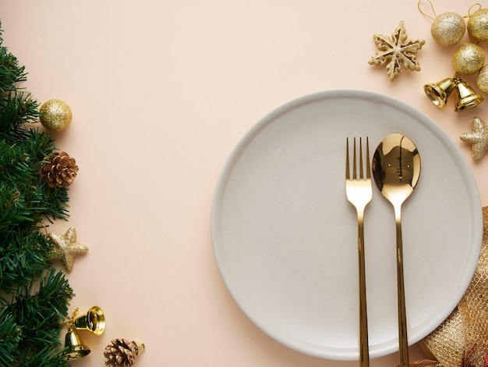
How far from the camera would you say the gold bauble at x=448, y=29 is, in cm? The depth is 72.9 cm.
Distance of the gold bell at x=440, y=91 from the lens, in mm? Around 735 mm.
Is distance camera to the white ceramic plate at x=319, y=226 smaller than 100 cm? yes
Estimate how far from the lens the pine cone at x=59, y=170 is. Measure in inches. Around 29.1 in.
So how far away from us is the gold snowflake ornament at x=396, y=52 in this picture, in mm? About 740 mm from the camera.
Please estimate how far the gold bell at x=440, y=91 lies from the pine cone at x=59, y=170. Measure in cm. They're about 37.4 cm apart.
